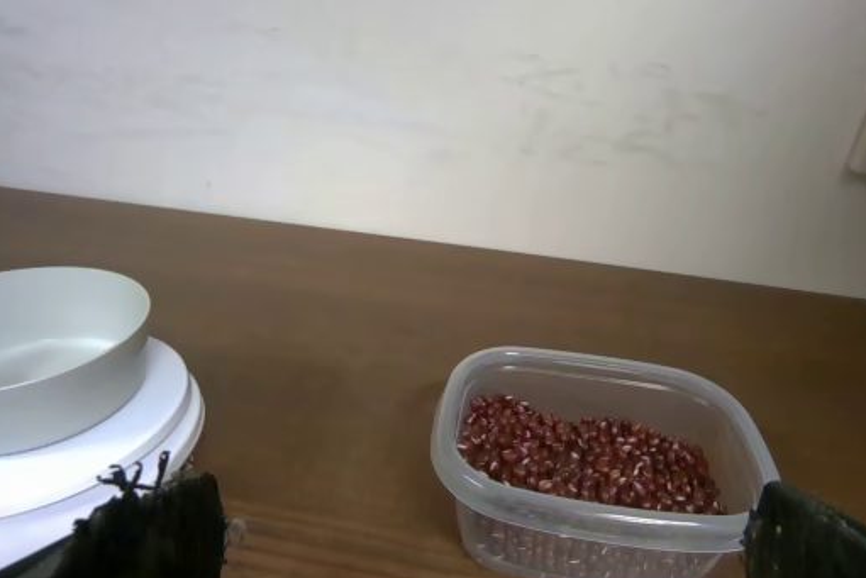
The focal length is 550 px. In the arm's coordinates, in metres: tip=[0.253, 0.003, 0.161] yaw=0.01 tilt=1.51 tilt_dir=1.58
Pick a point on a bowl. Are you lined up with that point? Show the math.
Bowl: at (51, 321)
Going straight down, the gripper lands: below the image
Offset right in the image ~ -0.254 m
Offset up in the image ~ 0.209 m
Image right, in the arm's axes = (cos(yaw), sin(yaw)) = (cos(0.01), sin(0.01)) = (1.000, 0.010)
Image up, in the arm's axes = (-sin(yaw), cos(yaw)) = (-0.010, 1.000)
Move = offset right * image right + offset up * image up = -0.254 * (1.000, 0.010) + 0.209 * (-0.010, 1.000) = (-0.256, 0.206) m
Target = tip + move = (0.253, 0.003) + (-0.256, 0.206) = (-0.003, 0.209) m
Distance to move = sqrt((-0.256)**2 + 0.206**2) = 0.329 m
Lined up (within 0.02 m)? 0.329 >= 0.02, so no
